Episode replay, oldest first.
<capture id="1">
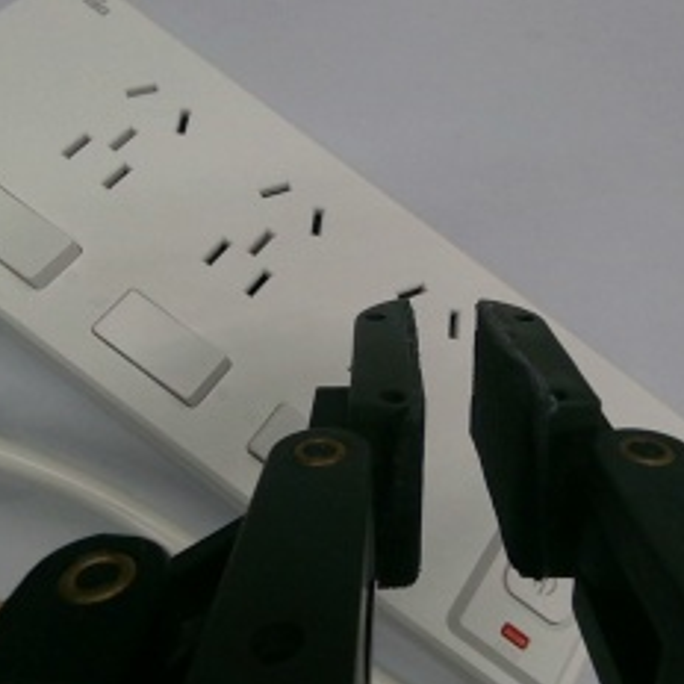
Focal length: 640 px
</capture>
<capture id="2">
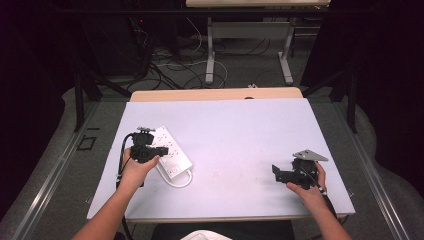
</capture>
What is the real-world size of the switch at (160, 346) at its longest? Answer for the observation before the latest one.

roughly 30 millimeters

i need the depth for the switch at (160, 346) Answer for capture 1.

roughly 145 millimeters

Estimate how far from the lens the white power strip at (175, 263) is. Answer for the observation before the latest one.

roughly 154 millimeters

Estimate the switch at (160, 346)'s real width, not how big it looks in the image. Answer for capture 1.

roughly 13 millimeters

